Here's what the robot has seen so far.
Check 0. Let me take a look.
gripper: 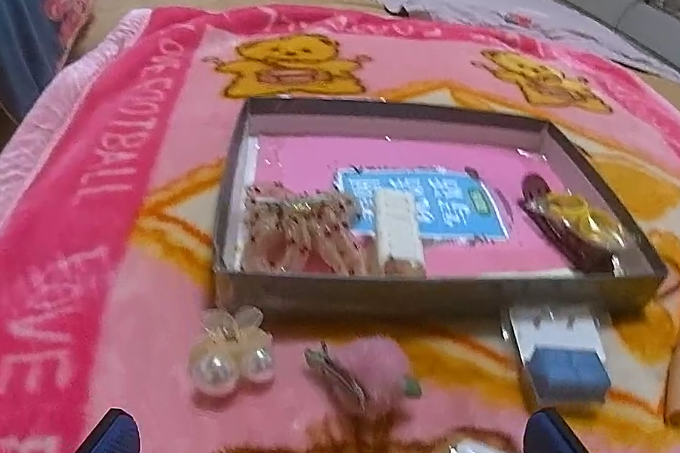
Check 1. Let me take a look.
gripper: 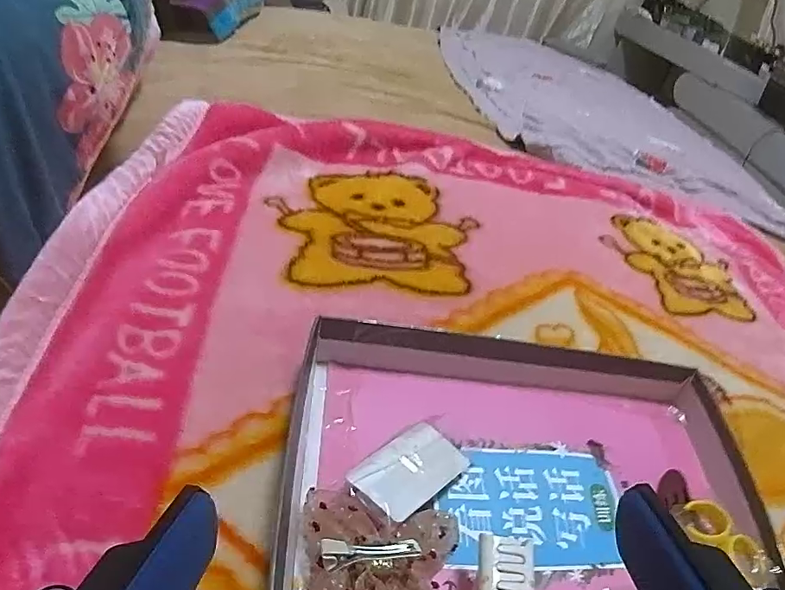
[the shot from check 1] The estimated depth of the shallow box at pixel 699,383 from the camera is 15.0 in.
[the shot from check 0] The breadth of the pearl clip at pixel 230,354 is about 1.6 in.
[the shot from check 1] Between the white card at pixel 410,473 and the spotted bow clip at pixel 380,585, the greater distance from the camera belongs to the white card.
